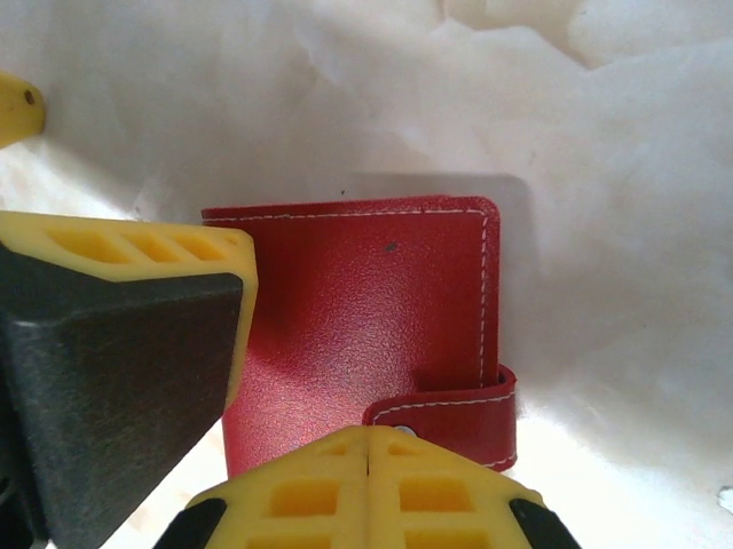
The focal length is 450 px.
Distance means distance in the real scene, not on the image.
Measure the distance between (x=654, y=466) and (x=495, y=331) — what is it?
5.4 cm

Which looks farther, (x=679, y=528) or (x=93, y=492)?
(x=679, y=528)

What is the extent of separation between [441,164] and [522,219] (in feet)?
0.077

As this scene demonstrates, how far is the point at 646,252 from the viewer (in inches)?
3.91

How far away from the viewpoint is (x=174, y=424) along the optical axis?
0.266ft

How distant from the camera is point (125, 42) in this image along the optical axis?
5.24 inches

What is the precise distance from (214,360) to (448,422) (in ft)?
0.168

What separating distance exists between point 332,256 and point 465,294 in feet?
0.104

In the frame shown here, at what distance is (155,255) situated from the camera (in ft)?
0.268

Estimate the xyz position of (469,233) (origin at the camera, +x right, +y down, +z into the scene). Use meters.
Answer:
(0.022, -0.010, 0.095)

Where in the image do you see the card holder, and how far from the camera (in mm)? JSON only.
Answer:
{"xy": [367, 296], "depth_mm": 104}

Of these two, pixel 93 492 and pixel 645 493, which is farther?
pixel 645 493

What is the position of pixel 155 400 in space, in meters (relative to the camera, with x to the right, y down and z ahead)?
(-0.034, 0.020, 0.072)

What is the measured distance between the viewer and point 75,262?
61 millimetres

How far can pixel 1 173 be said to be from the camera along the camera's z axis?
161mm

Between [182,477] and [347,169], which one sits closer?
[347,169]

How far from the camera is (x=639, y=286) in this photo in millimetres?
101

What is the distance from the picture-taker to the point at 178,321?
67 mm
